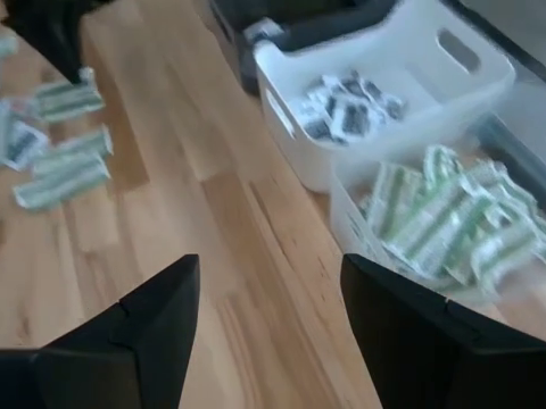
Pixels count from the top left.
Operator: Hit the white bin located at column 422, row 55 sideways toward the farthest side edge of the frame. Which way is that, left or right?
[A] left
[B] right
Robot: [A] left
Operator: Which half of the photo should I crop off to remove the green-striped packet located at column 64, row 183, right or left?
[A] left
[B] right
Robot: [A] left
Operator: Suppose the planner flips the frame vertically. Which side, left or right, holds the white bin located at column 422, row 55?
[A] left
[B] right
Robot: [B] right
